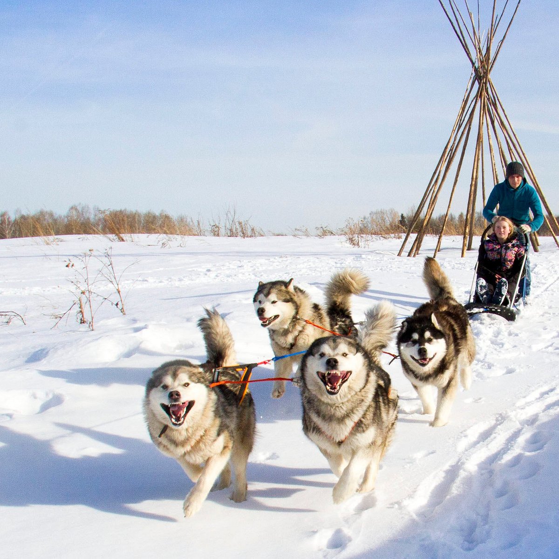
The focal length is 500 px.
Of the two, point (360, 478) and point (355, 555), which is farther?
point (360, 478)

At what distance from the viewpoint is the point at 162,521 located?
231 centimetres

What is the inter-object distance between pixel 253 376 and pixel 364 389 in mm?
1885

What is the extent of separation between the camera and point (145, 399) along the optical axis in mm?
2555

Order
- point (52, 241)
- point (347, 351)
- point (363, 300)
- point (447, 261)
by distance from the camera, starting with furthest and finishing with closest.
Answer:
point (52, 241), point (447, 261), point (363, 300), point (347, 351)

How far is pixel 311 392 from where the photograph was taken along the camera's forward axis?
2.68 metres

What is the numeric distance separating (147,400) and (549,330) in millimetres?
4425

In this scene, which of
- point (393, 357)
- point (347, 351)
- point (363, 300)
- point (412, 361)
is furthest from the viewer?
point (363, 300)

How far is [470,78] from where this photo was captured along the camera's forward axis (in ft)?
35.5

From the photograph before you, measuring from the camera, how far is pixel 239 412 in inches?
109

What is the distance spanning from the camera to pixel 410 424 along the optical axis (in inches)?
133

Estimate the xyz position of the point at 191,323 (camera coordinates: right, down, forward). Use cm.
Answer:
(-94, 48, 541)

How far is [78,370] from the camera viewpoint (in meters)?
4.18

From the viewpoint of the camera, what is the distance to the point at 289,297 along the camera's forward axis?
14.2ft

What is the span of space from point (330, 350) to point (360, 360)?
193 millimetres

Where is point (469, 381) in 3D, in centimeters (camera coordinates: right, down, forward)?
(146, 78, 387)

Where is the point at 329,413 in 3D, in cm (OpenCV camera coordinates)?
(25, 68, 255)

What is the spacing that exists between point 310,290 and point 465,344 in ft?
11.1

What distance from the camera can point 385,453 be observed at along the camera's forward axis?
2.79m

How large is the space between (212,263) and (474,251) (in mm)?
6331

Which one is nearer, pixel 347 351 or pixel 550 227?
pixel 347 351

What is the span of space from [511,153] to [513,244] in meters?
6.28

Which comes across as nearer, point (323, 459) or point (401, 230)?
point (323, 459)
